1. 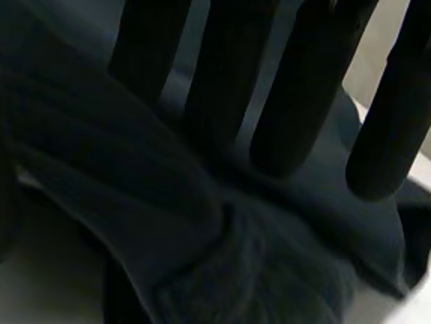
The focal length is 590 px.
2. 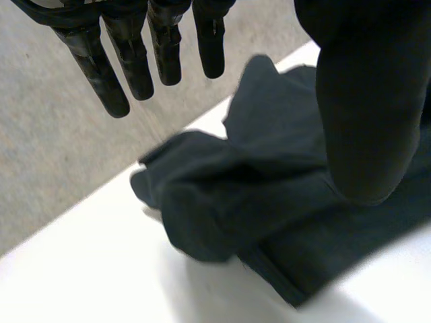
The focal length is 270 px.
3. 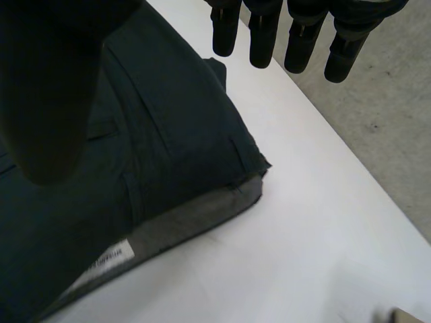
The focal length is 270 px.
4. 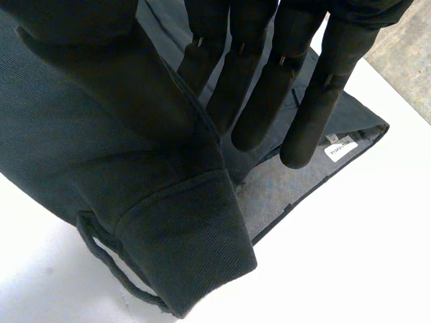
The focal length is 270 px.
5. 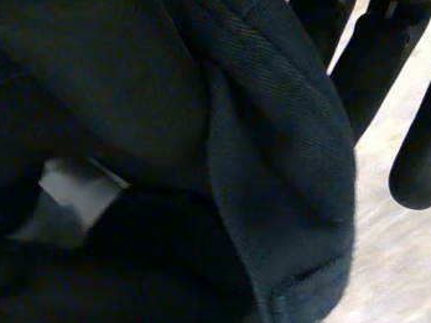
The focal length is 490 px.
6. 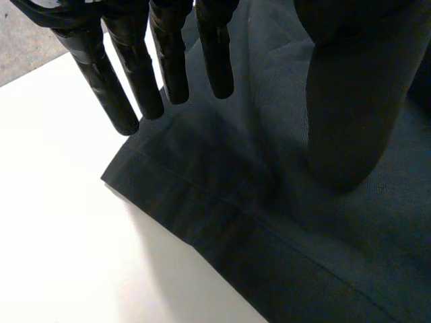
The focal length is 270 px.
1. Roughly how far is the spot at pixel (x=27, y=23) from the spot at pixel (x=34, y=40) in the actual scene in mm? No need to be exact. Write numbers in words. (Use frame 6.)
thirty-two millimetres
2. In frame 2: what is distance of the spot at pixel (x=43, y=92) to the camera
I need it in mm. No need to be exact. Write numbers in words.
five hundred sixty-seven millimetres
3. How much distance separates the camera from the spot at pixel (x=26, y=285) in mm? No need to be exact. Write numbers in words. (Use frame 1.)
one hundred ninety millimetres
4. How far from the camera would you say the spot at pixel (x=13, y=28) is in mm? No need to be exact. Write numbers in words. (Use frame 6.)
five hundred fourteen millimetres
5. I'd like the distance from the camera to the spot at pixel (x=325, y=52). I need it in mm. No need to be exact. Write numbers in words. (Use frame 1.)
one hundred forty-two millimetres
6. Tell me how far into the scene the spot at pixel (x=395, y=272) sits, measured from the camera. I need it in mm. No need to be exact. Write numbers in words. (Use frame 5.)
five hundred fourteen millimetres
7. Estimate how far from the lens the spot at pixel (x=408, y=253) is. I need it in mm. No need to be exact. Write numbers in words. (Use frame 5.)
five hundred fourteen millimetres
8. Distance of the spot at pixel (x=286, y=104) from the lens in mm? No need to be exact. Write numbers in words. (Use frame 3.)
six hundred fourteen millimetres
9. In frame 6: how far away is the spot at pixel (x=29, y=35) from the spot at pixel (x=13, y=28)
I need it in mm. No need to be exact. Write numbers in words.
twenty-six millimetres
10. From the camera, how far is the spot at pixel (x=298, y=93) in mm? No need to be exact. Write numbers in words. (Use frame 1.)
one hundred forty-six millimetres
